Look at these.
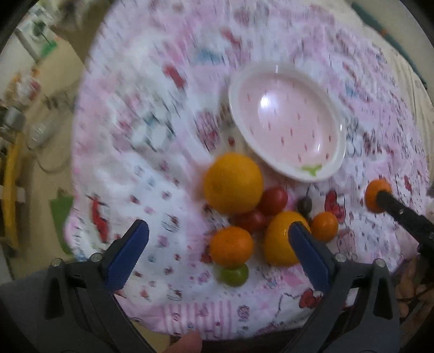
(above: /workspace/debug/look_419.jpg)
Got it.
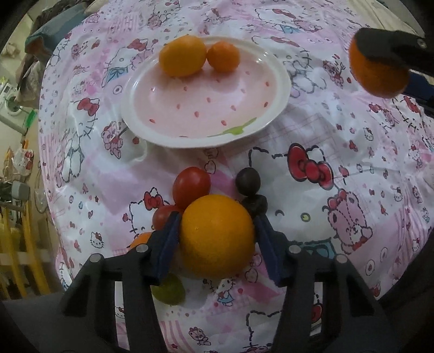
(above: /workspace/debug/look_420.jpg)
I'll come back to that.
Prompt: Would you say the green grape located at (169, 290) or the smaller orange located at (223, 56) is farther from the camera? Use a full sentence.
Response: Given the green grape located at (169, 290) and the smaller orange located at (223, 56), the farther one from the lens is the smaller orange.

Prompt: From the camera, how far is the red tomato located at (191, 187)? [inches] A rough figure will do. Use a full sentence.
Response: From the viewpoint of this photo, the red tomato located at (191, 187) is 5 in away.

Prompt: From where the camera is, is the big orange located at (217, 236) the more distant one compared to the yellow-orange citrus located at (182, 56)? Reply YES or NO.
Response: NO

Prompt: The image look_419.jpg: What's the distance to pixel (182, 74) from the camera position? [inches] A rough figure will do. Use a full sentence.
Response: The z-distance from the camera to pixel (182, 74) is 8 in.

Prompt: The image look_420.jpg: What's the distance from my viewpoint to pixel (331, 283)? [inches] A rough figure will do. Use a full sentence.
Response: From where the picture was taken, pixel (331, 283) is about 2 in away.

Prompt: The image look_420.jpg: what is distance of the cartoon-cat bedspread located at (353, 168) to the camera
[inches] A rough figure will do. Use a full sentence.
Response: The camera sees the cartoon-cat bedspread located at (353, 168) at a depth of 5 in.

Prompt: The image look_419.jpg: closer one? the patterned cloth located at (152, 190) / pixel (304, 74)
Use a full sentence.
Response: The patterned cloth located at (152, 190) and pixel (304, 74) differ in depth, and the closer of them is the patterned cloth located at (152, 190).

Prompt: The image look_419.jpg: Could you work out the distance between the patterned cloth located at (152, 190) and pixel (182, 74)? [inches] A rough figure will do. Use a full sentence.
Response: The 3D distance between the patterned cloth located at (152, 190) and pixel (182, 74) comes to 6 in.

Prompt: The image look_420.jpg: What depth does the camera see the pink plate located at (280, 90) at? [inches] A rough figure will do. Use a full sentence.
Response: The camera sees the pink plate located at (280, 90) at a depth of 6 in.

